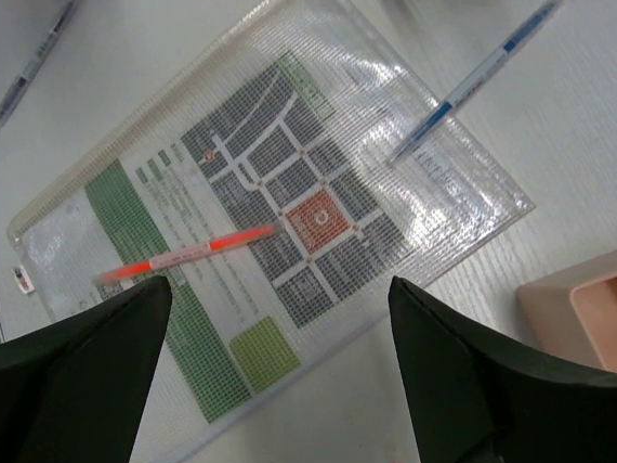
* **fingertips to the orange highlighter at (184,255) (centimetres):** 17
* **the blue pen at (526,30) left-right offset from the fingertips (centimetres; count right as positive):** 15
* **the blue pen at (526,30) along-axis offset from the gripper tips (centimetres):** 20
